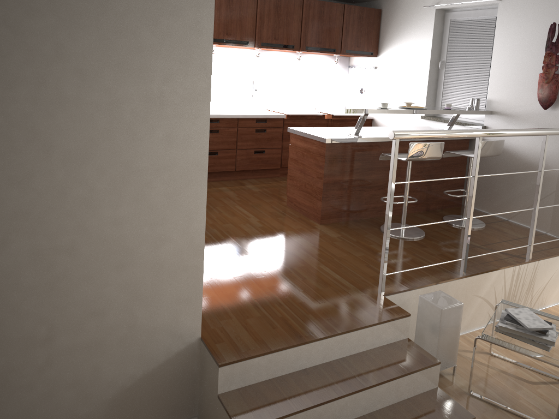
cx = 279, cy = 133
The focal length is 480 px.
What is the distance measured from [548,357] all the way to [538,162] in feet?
7.85

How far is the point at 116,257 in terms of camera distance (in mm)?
2169

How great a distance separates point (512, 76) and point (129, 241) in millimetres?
4071

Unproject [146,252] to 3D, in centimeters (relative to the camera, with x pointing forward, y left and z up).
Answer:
(223, 62, -56)

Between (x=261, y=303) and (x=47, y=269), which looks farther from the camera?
(x=261, y=303)

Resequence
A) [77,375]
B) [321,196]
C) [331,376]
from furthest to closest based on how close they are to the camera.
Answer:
1. [321,196]
2. [331,376]
3. [77,375]

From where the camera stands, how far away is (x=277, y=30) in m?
5.69

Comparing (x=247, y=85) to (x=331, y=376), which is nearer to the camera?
(x=331, y=376)

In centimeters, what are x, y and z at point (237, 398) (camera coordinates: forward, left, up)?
(223, 20, -124)

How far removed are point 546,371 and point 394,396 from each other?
129 cm

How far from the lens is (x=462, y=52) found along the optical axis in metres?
5.43

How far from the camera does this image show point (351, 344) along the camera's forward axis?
2.61m

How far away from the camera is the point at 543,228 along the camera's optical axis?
4.48m

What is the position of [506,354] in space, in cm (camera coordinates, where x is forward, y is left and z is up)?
(324, -154, -151)

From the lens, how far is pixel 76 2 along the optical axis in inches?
76.1

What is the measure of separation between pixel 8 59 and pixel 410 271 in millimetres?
2824

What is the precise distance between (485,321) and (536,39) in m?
2.63

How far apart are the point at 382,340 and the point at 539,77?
300cm

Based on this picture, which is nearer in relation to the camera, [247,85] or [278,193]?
[278,193]

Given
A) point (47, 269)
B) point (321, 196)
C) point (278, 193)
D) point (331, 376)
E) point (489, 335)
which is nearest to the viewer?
point (47, 269)

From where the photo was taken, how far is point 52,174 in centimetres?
199

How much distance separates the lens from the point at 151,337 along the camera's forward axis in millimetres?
2311

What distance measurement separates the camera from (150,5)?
6.80ft
